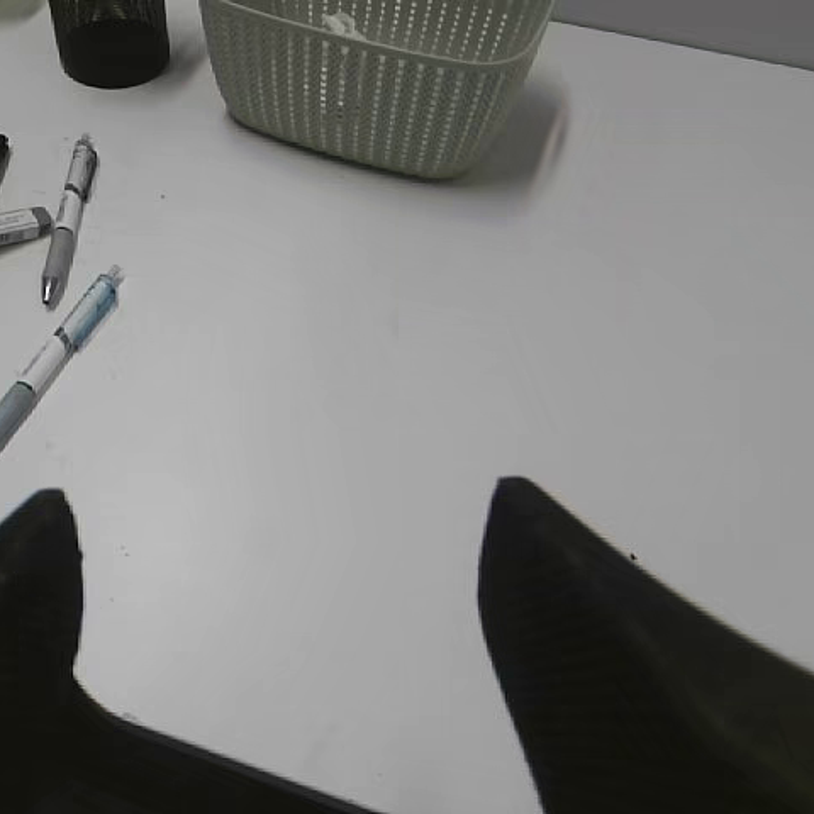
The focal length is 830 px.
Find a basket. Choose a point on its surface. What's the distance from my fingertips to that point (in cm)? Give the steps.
Where the fingertips would meet: pixel (285, 550), depth: about 12.1 cm
Basket: pixel (401, 85), depth: about 46.3 cm
Forward = object depth - fingertip depth = 46.3 - 12.1 = 34.2 cm
Right of the fingertips: about 6.1 cm
Down from the fingertips: about -18.7 cm
Total distance = sqrt(forward^2 + right^2 + down^2) = sqrt(34.2^2 + 6.1^2 + (-18.7)^2) = 39.5 cm
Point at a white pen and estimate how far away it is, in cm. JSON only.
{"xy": [83, 160], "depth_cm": 50.7}
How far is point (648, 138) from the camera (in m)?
0.551
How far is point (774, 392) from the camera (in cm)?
41.8
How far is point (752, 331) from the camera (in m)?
0.444
